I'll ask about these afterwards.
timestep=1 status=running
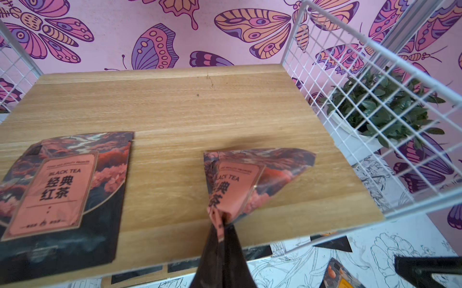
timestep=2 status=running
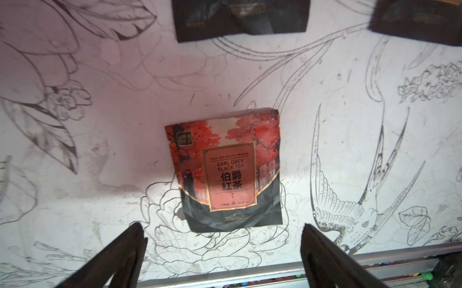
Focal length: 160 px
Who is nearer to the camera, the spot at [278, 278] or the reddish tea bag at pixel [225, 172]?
reddish tea bag at pixel [225, 172]

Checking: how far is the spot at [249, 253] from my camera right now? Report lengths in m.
0.161

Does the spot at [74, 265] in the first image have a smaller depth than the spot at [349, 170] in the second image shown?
Yes

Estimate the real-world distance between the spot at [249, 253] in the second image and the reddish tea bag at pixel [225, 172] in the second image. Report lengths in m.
0.095

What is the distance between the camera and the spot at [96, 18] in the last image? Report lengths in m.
0.084

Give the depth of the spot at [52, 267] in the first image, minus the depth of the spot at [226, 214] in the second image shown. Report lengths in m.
-0.054

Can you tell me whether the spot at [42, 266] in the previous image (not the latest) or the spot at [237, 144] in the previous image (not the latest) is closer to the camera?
spot at [42, 266] in the previous image (not the latest)

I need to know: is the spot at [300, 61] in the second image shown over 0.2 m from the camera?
No

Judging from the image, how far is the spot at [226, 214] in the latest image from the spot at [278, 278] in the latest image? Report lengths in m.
0.117

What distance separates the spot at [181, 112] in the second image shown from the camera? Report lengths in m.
0.107

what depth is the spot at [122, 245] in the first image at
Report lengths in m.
0.092

